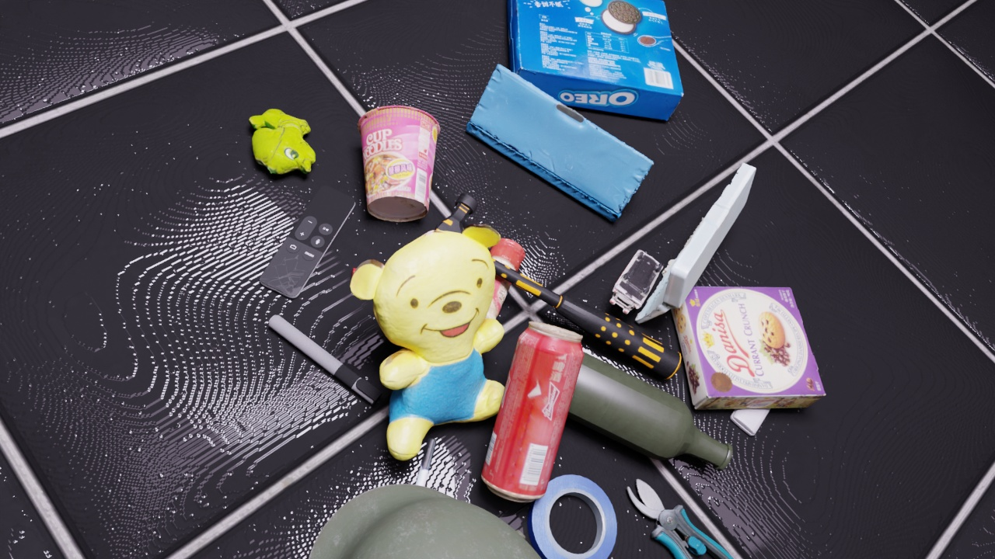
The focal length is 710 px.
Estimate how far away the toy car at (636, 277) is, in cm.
85.9
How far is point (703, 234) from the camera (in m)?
0.82
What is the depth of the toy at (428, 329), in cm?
70.4
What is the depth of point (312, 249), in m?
0.80
